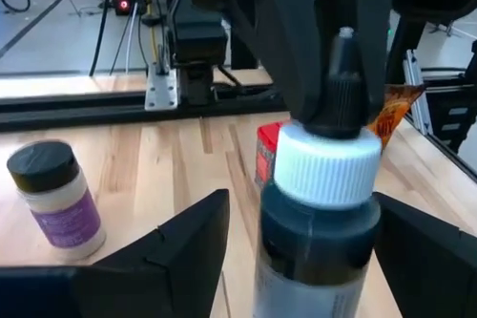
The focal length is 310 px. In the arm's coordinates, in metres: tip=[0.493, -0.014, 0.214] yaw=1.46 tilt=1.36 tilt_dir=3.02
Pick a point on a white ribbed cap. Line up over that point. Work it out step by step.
White ribbed cap: pixel (326, 171)
Spot straight below the gripper: (299, 203)
Gap right in the image ≈ 0.003 m
Gap up in the image ≈ -0.020 m (measured parallel to the ground, though from here the point appears above the landing spot)
Image right, in the arm's axes = (cos(yaw), sin(yaw)) = (cos(1.46), sin(1.46)) = (0.111, 0.994)
Image up, in the arm's axes = (-sin(yaw), cos(yaw)) = (-0.994, 0.111)
Move = gap right * image right + gap up * image up = 0.003 * (0.111, 0.994) + (-0.020) * (-0.994, 0.111) = (0.020, 0.001) m
Goal = tip + move = (0.493, -0.014) + (0.020, 0.001) = (0.513, -0.013) m
Distance to move = sqrt(0.020^2 + 0.001^2) = 0.02002 m
Already lined up (within 0.02 m)? 0.02002 >= 0.02, so no
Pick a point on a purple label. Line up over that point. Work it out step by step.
Purple label: pixel (70, 223)
Spot straight below the gripper: (299, 203)
Gap right in the image ≈ -0.181 m
Gap up in the image ≈ 0.111 m (measured parallel to the ground, though from here the point appears below the landing spot)
Image right, in the arm's axes = (cos(yaw), sin(yaw)) = (cos(1.46), sin(1.46)) = (0.111, 0.994)
Image up, in the arm's axes = (-sin(yaw), cos(yaw)) = (-0.994, 0.111)
Move = gap right * image right + gap up * image up = -0.181 * (0.111, 0.994) + 0.111 * (-0.994, 0.111) = (-0.130, -0.168) m
Goal = tip + move = (0.493, -0.014) + (-0.130, -0.168) = (0.363, -0.182) m
Distance to move = sqrt((-0.130)^2 + (-0.168)^2) = 0.212 m
Already lined up (within 0.02 m)? 0.212 >= 0.02, so no
